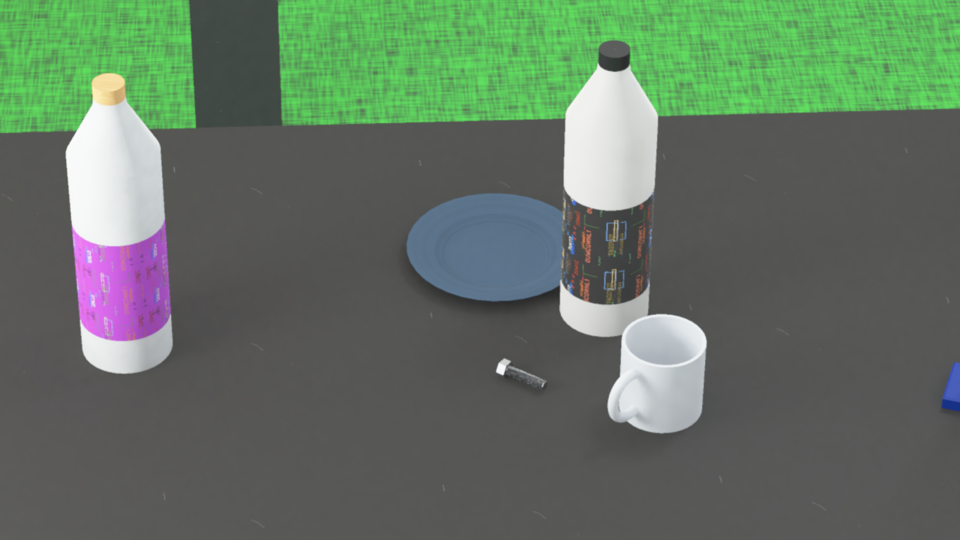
**Question:** Distance of the plate seen at x=489, y=247 from the lens? Give it in m. Format: JSON
**Answer:** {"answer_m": 3.30}

**Question:** Quick one: depth of the bottle seen at x=608, y=199? Give it in m. Format: JSON
**Answer:** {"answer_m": 3.09}

**Question:** depth of the mug seen at x=660, y=374
Give it in m. Format: JSON
**Answer:** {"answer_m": 3.03}

